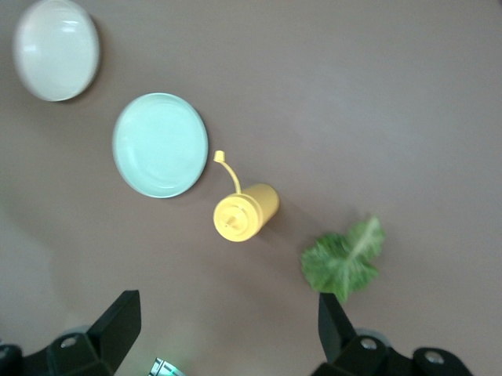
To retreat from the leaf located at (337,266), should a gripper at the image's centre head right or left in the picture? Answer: left
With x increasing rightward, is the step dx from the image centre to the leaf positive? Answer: yes
